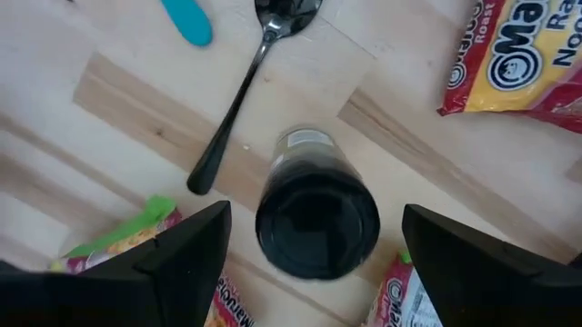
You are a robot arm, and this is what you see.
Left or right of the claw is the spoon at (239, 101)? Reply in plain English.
Compared with the jaws, the spoon at (239, 101) is off to the left.

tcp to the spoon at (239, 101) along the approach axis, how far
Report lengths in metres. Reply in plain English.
Ignoring sideways offset, the spoon at (239, 101) is ahead of the fingertips along the tool axis by 0.100 metres.

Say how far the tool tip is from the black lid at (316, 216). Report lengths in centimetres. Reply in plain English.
The distance separating the black lid at (316, 216) from the fingertips is 0.8 centimetres.

